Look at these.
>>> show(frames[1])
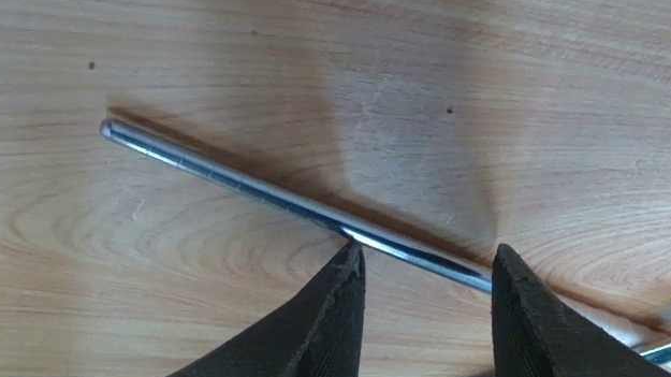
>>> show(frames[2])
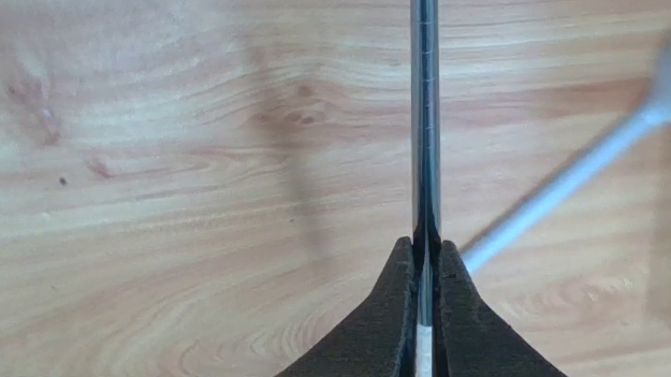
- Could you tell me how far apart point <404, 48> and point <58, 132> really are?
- 12.6 centimeters.
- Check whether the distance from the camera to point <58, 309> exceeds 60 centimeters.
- No.
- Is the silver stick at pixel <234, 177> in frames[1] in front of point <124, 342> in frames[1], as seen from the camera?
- Yes.
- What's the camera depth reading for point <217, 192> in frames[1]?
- 13.4 centimeters.
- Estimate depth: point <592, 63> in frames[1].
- 11.2 centimeters.
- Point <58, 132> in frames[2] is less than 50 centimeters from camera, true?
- Yes.
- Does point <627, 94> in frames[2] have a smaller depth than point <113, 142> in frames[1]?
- No.
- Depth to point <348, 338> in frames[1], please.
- 10.2 centimeters.
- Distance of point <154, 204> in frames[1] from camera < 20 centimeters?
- Yes.
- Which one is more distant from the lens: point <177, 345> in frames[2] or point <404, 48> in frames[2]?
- Point <177, 345> in frames[2].
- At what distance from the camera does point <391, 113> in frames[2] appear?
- 26.7 centimeters.
